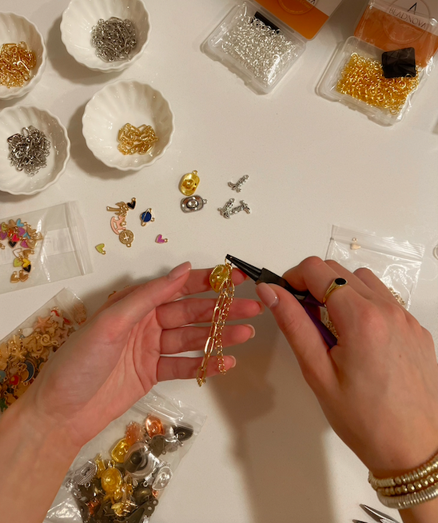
[request] Please tell me the depth of the white fluted ceramic bowl at column 122, row 113 as seen from the camera. [cm] Roughly is fine.
[reply] 42
[request] Please tell me the depth of the clear plastic zip bag at column 379, row 259 as seen from the camera. [cm] Roughly is fine.
[reply] 42
[request] Please tell me the depth of the surface at column 70, row 361 as seen from the camera. [cm] Roughly is fine.
[reply] 33
